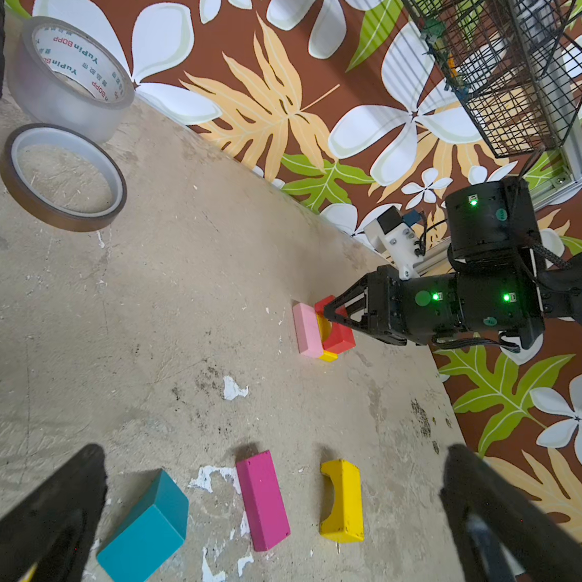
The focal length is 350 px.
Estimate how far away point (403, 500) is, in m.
0.43
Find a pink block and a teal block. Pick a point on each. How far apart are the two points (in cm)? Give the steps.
Pink block: pixel (254, 469), depth: about 28.1 cm
Teal block: pixel (149, 538), depth: about 20.3 cm
Gap across the image: about 5.8 cm
Depth gap = 28.1 - 20.3 = 7.8 cm
Total distance = sqrt(gap across the image^2 + depth gap^2) = sqrt(5.8^2 + 7.8^2) = 9.7 cm
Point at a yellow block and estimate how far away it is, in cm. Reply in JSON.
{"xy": [340, 529], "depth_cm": 30.2}
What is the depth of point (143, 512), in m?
0.20
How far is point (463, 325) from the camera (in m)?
0.32
